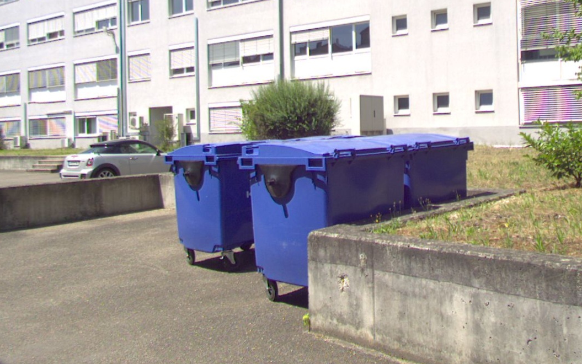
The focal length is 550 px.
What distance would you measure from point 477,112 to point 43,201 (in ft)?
47.1

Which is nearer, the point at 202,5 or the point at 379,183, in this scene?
the point at 379,183

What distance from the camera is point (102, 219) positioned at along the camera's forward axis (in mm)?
10072

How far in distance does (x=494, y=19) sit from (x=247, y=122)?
35.7 ft

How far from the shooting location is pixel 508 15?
17896 mm

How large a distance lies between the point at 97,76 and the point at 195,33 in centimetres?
860

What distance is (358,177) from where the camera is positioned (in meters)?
4.32

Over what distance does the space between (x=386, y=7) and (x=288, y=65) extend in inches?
211

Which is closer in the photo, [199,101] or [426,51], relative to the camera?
[426,51]

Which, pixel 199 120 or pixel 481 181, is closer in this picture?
pixel 481 181

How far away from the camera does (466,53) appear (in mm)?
19022

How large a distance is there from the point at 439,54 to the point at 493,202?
1558 cm

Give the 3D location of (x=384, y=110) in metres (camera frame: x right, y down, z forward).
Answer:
(2.69, -1.99, 15.49)

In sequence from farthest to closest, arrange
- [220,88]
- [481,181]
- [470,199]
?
[220,88]
[481,181]
[470,199]

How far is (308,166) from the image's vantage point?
429 cm

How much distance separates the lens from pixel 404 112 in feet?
69.2

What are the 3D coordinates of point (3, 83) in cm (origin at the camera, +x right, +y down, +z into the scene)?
(-1950, -675, 4046)

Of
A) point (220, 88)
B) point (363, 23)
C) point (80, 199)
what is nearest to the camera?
point (80, 199)

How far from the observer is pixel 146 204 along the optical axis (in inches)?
432

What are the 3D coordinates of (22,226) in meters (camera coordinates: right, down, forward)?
(-4.17, 0.65, 9.53)

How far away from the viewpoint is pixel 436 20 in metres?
19.9

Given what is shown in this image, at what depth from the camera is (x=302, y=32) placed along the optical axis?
23.8 metres

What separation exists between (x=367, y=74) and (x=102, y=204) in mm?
13816
